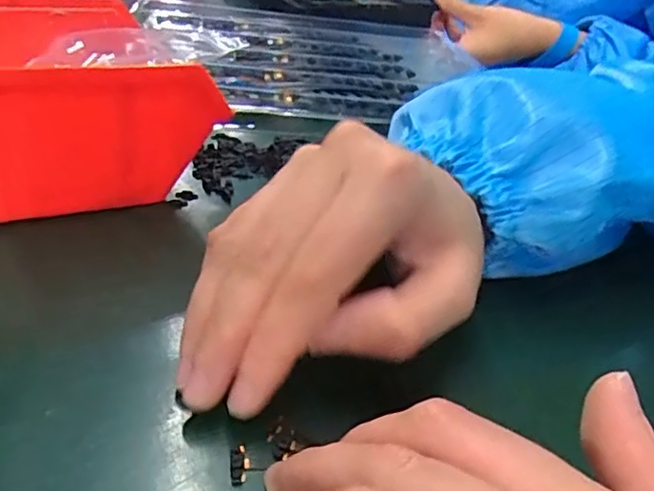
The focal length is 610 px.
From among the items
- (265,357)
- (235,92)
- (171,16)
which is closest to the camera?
(265,357)

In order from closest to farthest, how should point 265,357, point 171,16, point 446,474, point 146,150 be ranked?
point 446,474 < point 265,357 < point 146,150 < point 171,16

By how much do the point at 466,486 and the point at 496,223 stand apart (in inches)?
4.96

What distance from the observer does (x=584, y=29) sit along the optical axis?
640 millimetres

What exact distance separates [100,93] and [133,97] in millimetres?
13

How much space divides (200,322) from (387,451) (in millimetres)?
74

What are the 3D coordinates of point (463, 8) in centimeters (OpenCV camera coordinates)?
(13.8, -24.4, 64.2)

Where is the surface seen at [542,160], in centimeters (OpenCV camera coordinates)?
(7.9, -3.1, 23.3)

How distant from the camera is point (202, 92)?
24.7cm

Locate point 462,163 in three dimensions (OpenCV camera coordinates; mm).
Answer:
(50, -31, 233)

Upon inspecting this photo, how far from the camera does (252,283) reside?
17.1 cm

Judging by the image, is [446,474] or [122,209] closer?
[446,474]

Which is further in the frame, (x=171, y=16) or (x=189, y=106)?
(x=171, y=16)

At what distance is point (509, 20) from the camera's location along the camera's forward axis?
2.097 feet

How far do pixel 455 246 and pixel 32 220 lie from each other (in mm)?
169

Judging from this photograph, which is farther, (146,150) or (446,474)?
(146,150)

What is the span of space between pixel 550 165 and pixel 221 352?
0.468 feet

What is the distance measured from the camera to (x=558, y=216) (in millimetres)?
228

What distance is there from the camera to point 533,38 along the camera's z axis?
635mm

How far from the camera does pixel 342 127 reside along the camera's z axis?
192mm

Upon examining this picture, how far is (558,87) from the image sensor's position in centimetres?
26.4

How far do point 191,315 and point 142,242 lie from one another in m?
0.104

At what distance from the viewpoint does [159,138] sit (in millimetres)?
250
